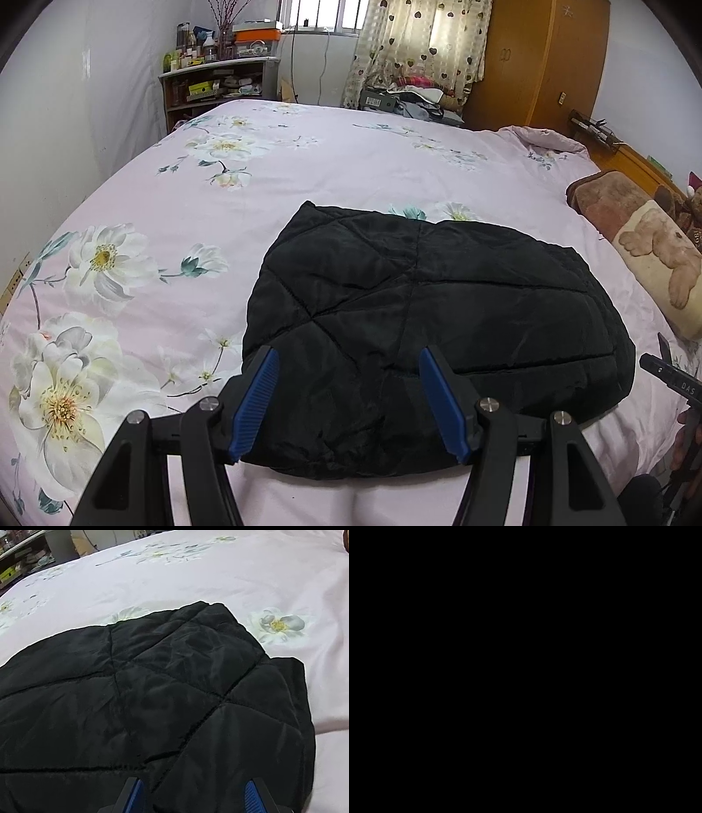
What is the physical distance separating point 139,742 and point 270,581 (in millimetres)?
439

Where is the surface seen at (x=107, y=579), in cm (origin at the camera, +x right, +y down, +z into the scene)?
(-19.6, -27.5, 71.8)

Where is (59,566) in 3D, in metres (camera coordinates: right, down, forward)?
(-0.578, -0.550, 1.158)

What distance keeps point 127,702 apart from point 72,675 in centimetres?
6.5

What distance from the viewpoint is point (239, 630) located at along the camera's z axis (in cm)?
25.5

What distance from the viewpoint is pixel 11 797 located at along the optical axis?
0.151 metres

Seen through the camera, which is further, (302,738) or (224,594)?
(224,594)

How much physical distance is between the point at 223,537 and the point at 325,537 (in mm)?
352

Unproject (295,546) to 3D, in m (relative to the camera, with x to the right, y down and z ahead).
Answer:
(0.331, -0.376, 0.633)

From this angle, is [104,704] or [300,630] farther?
[300,630]

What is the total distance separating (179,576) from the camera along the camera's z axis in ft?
1.933

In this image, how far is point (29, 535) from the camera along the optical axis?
5.235 ft

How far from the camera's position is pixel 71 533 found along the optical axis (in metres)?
1.776

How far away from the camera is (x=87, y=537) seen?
72.41 inches

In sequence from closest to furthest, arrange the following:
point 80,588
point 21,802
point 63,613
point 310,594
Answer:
point 21,802 < point 310,594 < point 63,613 < point 80,588

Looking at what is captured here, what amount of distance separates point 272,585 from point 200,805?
444 mm

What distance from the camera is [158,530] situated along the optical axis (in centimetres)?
159.3

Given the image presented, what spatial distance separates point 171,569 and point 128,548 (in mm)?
462

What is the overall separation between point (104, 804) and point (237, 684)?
128 millimetres

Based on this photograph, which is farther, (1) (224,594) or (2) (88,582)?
(2) (88,582)

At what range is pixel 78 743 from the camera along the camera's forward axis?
0.557ft

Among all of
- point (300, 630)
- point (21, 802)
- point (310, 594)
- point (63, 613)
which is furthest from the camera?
point (63, 613)

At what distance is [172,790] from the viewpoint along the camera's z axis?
0.482 ft
